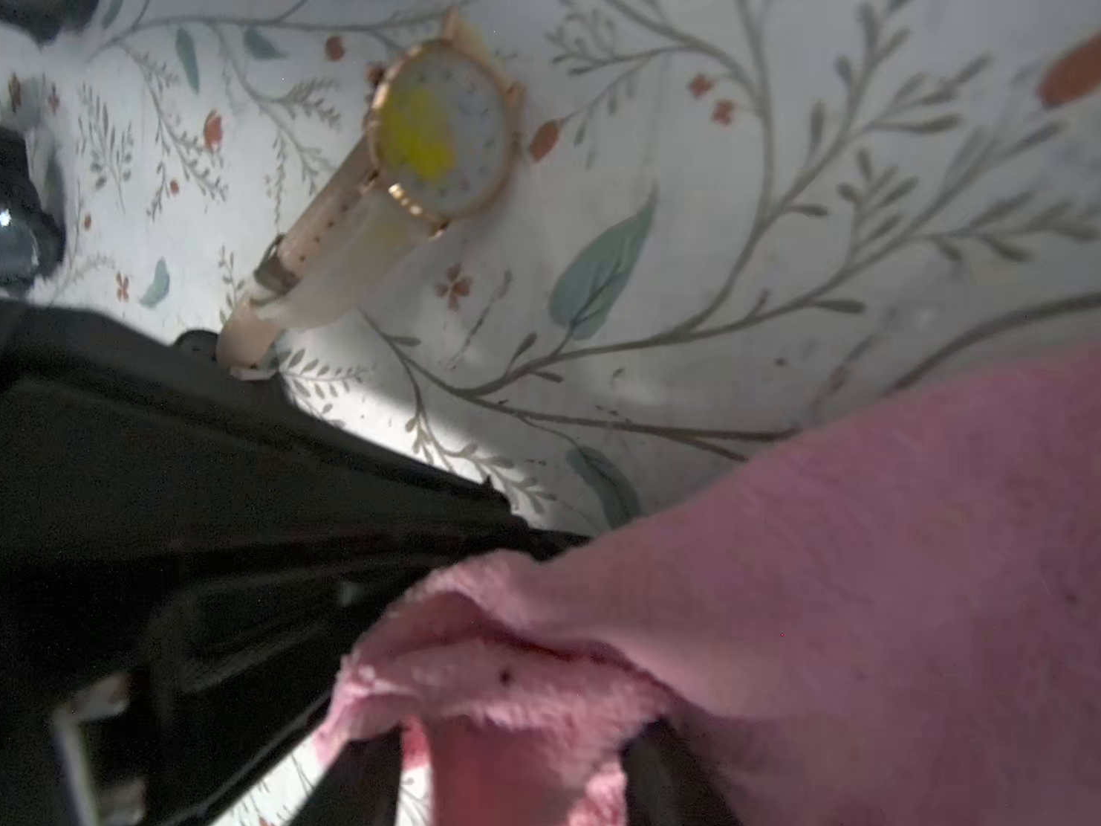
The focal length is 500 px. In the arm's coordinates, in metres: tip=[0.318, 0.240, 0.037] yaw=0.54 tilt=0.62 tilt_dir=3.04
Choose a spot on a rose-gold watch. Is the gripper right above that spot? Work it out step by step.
Rose-gold watch: at (453, 128)
Going straight down, the gripper lands at: (522, 723)
Gap right in the image ≈ -0.026 m
Gap up in the image ≈ 0.110 m
Image right, in the arm's axes = (cos(yaw), sin(yaw)) = (cos(0.54), sin(0.54)) = (0.858, 0.514)
Image up, in the arm's axes = (-sin(yaw), cos(yaw)) = (-0.514, 0.858)
Move = gap right × image right + gap up × image up = -0.026 × (0.858, 0.514) + 0.110 × (-0.514, 0.858) = (-0.079, 0.081) m
Target = tip + move = (0.318, 0.240) + (-0.079, 0.081) = (0.239, 0.321) m
Distance to move = √((-0.079)² + 0.081²) = 0.113 m
Lined up (within 0.02 m)? 0.113 ≥ 0.02, so no
